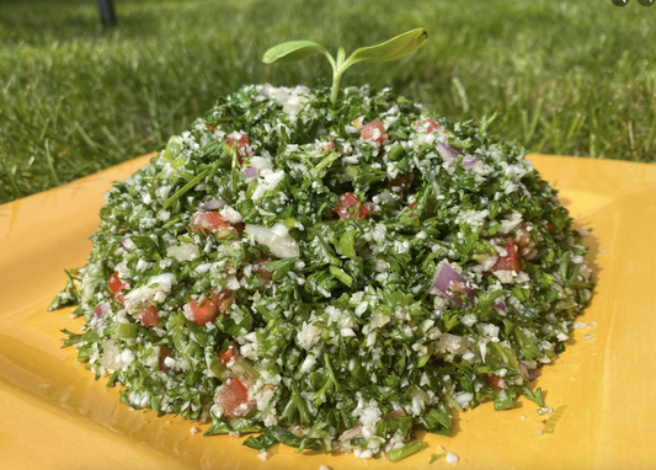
What length does the diced tomato at pixel (211, 306) have?
14 millimetres
What's the distance to the green sprout garnish from the camera position?
[A] 465 millimetres [B] 266 millimetres
[B]
The green sprout garnish, the green leaf at pixel (389, 48): bigger?
[A] the green leaf [B] the green sprout garnish
[B]
